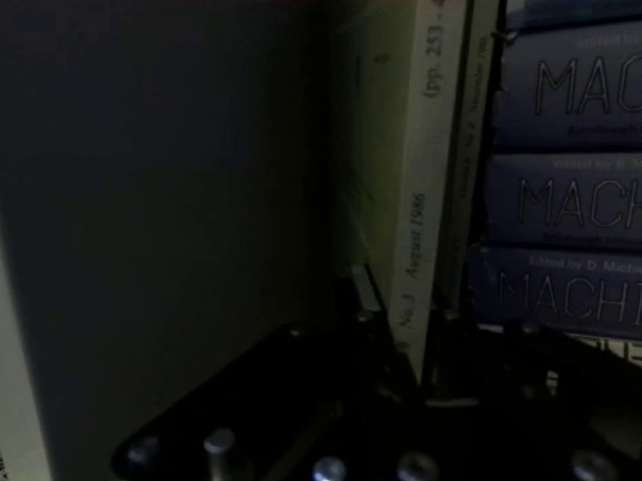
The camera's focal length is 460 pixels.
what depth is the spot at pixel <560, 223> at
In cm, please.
18.9

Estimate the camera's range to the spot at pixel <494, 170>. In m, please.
0.191

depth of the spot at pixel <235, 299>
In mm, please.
213

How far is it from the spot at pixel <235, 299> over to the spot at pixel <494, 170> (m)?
0.126

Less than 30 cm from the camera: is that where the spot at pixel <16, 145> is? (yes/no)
yes

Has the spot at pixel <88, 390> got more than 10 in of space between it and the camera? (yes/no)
no

